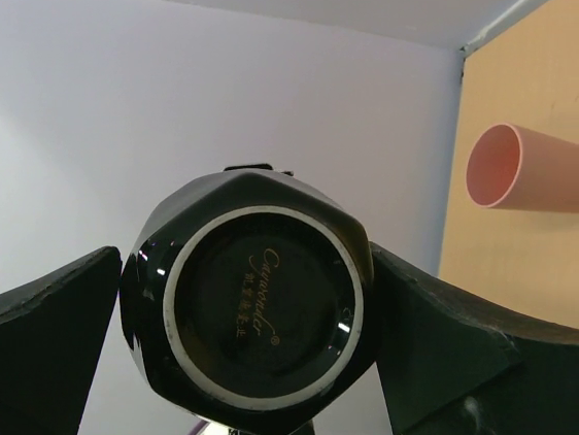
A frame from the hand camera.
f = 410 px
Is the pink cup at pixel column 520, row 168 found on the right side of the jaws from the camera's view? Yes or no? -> yes
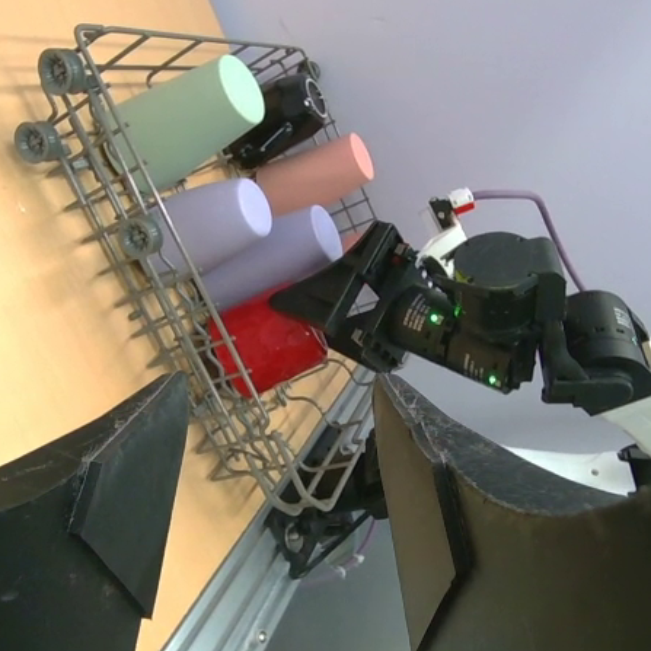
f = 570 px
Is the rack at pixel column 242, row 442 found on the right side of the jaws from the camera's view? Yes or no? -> no
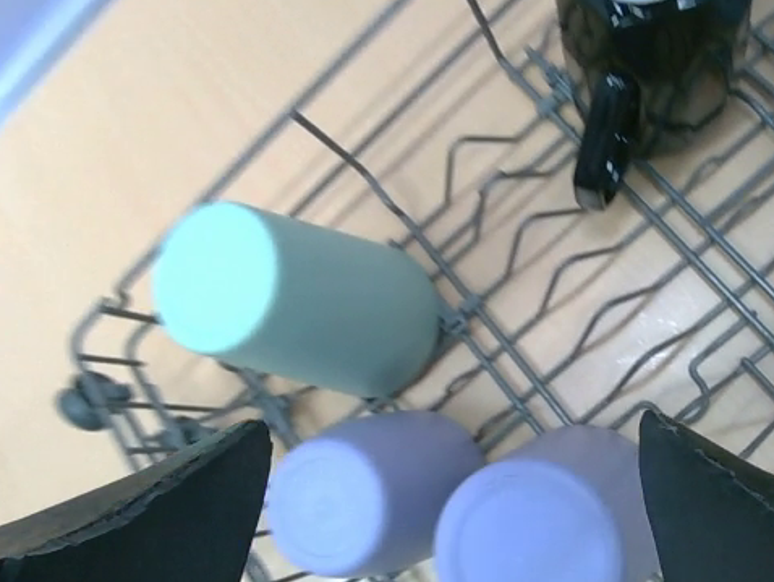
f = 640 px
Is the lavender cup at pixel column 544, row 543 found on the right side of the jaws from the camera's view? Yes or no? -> yes
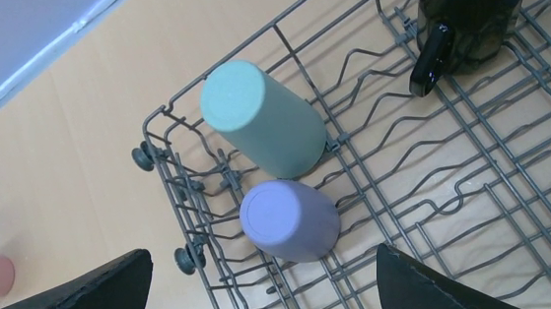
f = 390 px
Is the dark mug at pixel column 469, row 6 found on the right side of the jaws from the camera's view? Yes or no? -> yes
